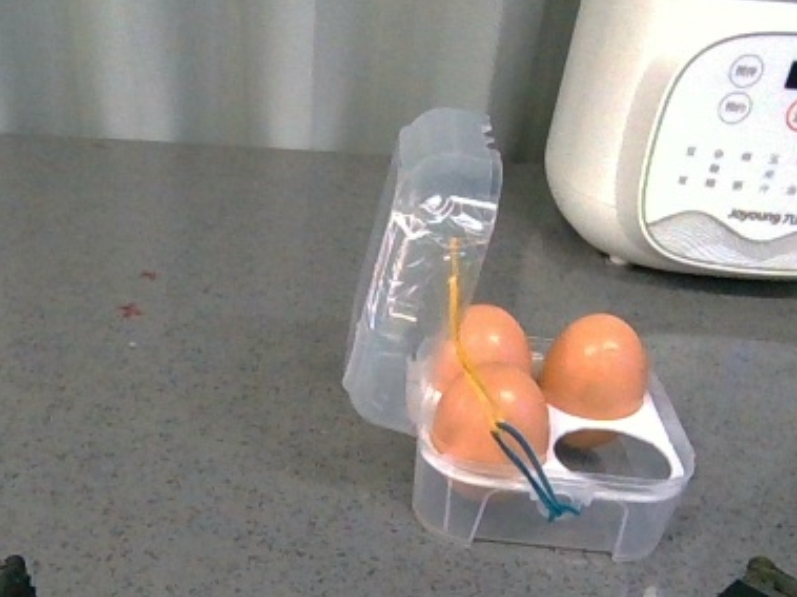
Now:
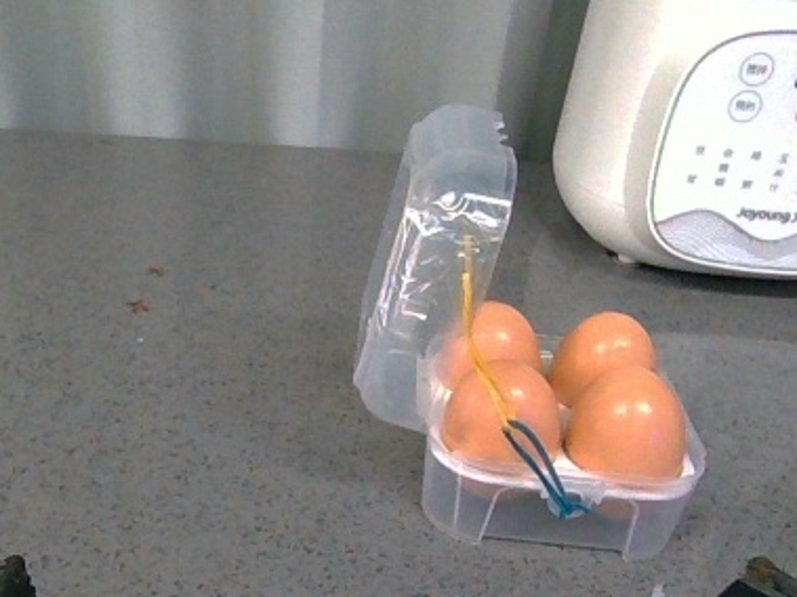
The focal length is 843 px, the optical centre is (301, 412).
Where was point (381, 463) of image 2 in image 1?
[373, 466]
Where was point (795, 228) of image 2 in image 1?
[786, 228]
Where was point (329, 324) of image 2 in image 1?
[321, 327]
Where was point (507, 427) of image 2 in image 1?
[496, 430]
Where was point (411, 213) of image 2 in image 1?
[397, 216]
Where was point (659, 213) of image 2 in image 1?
[650, 214]
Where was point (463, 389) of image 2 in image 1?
[452, 392]
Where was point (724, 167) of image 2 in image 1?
[715, 168]
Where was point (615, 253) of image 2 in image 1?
[607, 254]
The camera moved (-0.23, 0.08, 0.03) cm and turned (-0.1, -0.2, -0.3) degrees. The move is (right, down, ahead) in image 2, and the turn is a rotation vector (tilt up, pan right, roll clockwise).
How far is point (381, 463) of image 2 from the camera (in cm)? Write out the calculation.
Same point in image 1: (373, 466)
Lens distortion: small
Corrected for the turn = (373, 466) rotated by (0.1, 0.2, 0.3) degrees = (376, 465)
Parallax in x = 376 - 381 = -5 px, too small to triangulate
Estimated depth ≈ 35.5 cm
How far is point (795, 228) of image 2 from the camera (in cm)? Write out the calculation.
Same point in image 1: (786, 228)
Lens distortion: small
Corrected for the turn = (786, 228) rotated by (0.1, 0.2, 0.3) degrees = (791, 229)
Parallax in x = 791 - 795 = -4 px, too small to triangulate
Estimated depth ≈ 48.7 cm
